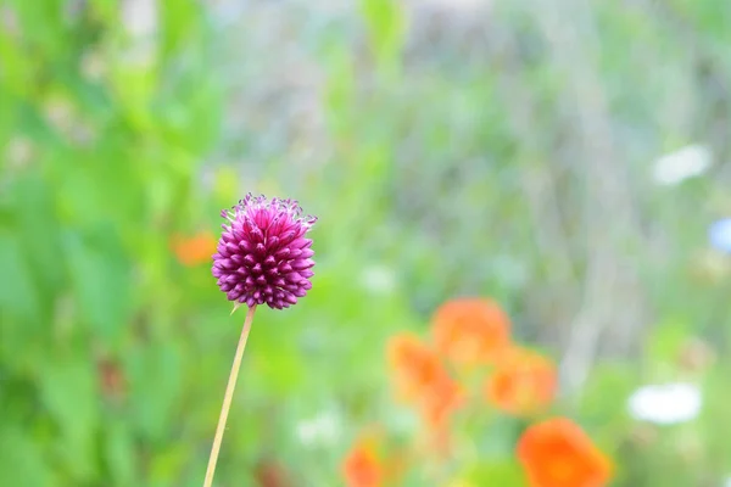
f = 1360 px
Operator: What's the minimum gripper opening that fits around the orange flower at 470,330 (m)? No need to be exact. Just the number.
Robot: 0.04
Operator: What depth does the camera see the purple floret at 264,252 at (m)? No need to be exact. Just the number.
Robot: 0.33
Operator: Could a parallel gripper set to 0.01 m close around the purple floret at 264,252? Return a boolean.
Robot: False
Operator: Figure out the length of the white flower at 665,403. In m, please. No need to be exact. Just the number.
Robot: 0.04
